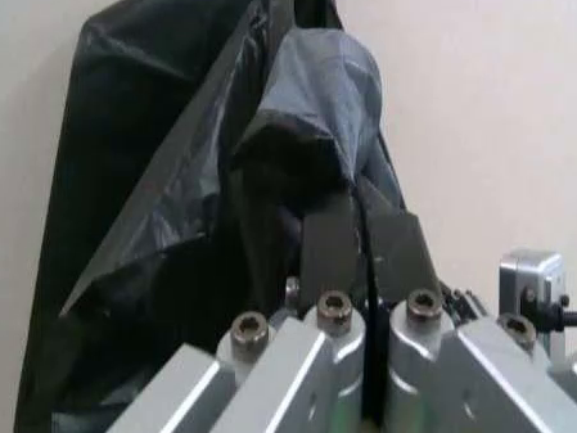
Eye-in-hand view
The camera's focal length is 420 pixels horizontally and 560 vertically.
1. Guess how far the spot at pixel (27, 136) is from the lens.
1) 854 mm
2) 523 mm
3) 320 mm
3)
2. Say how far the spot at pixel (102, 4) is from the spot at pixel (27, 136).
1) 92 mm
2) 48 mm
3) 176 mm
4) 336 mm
1)
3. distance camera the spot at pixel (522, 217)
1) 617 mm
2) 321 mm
1)
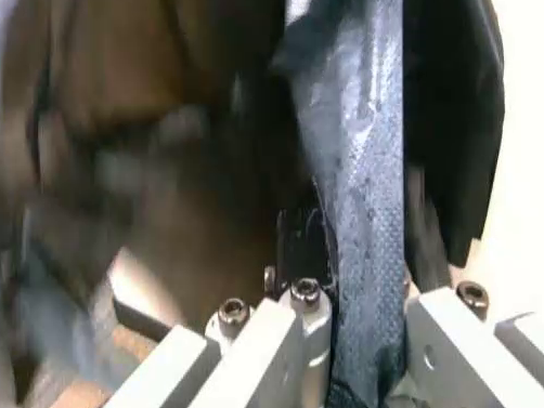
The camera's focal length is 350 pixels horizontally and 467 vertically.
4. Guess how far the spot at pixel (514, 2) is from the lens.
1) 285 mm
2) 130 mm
1)
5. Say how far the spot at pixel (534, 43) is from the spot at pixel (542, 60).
13 mm
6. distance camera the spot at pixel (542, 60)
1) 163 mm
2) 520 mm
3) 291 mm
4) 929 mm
3)
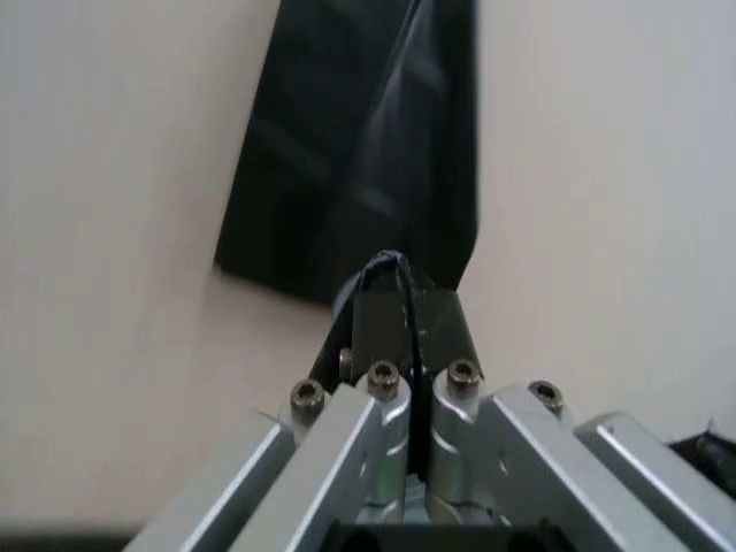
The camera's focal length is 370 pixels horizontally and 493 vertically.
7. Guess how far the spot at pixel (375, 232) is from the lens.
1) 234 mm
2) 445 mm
2)
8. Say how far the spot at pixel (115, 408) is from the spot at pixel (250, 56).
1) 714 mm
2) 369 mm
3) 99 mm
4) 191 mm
2)
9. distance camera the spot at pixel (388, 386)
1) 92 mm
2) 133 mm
1)
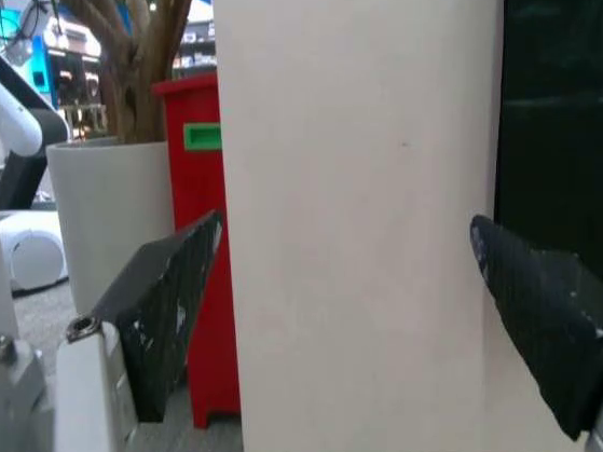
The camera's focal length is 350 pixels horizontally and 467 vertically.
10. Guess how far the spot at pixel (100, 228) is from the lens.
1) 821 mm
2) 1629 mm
1)
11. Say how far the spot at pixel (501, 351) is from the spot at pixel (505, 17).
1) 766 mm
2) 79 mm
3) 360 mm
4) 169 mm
3)
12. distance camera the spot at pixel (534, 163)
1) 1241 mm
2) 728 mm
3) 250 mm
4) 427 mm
4)
